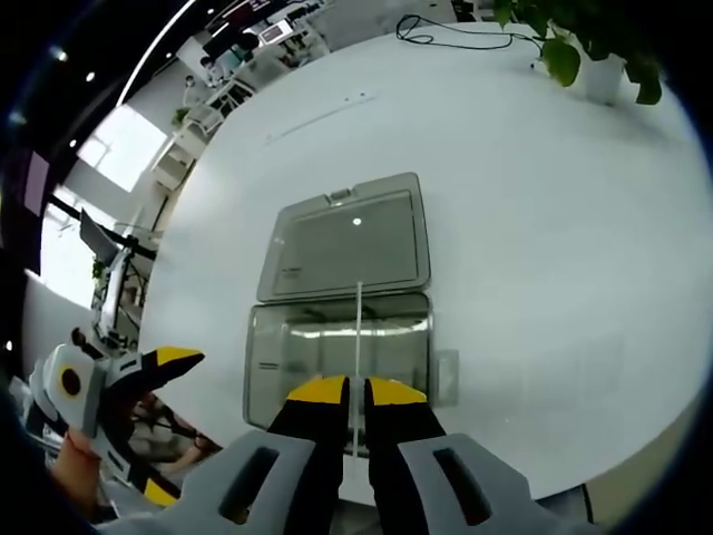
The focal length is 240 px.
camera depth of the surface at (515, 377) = 13.8 cm
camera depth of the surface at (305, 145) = 35.9 cm
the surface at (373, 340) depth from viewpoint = 19.6 cm
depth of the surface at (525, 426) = 11.8 cm
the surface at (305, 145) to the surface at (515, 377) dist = 42.8 cm
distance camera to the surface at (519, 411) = 12.5 cm
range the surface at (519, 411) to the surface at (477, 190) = 20.5 cm
